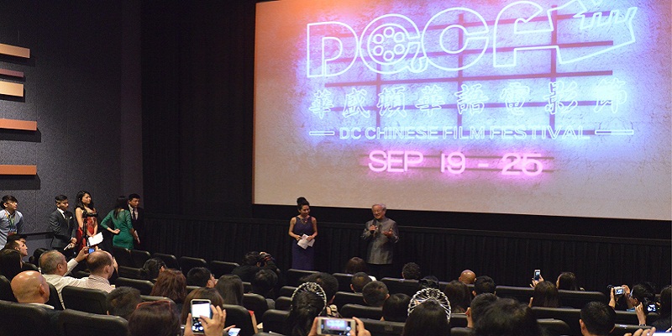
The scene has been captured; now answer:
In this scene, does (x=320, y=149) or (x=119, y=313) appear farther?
(x=320, y=149)

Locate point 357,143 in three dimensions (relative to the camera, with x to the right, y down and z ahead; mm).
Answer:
(294, -340, 9578)

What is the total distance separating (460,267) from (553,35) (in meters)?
3.08

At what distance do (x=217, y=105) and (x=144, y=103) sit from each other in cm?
159

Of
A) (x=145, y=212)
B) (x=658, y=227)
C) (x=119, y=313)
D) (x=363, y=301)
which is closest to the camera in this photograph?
(x=119, y=313)

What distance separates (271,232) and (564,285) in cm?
519

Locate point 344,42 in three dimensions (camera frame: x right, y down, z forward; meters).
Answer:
(0.12, -1.75, 9.71)

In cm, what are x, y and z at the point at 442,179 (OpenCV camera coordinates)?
(137, 15, 901)

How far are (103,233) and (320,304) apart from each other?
300 inches

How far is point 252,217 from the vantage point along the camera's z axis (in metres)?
10.7

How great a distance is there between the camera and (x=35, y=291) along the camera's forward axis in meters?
4.33

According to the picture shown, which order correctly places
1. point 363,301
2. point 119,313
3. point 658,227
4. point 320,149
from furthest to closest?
point 320,149
point 658,227
point 363,301
point 119,313

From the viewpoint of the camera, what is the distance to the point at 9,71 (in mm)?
10086

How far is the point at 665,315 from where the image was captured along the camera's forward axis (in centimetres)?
441

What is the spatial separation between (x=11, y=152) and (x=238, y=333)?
25.1 feet

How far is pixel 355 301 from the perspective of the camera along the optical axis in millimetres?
5430

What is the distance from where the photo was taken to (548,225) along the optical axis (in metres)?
8.52

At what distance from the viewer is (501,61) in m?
8.58

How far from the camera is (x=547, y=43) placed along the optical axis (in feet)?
27.3

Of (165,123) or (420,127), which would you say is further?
(165,123)

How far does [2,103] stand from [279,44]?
4077 mm

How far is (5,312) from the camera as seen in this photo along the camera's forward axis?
3.94 m

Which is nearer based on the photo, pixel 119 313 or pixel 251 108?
pixel 119 313
